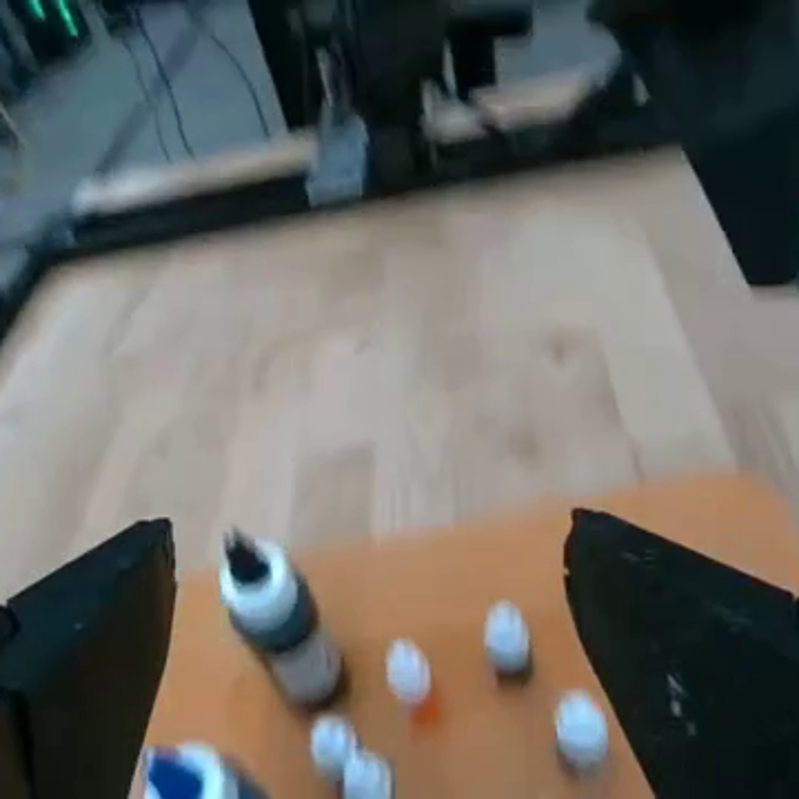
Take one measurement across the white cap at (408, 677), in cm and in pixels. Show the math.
True size ~ 2.6 cm
Edge pixels: (408, 640), (408, 702)
Size in the image = 702 - 640 = 62 px
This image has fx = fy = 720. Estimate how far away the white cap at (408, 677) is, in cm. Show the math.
Depth = focal length * true size / size in the image = 720 * 2.6 / 62 = 30.2 cm
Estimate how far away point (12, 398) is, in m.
0.584
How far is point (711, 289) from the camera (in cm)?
44.8
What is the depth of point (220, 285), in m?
0.616
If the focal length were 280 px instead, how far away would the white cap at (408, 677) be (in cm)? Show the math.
Depth = focal length * true size / size in the image = 280 * 2.6 / 62 = 11.7 cm
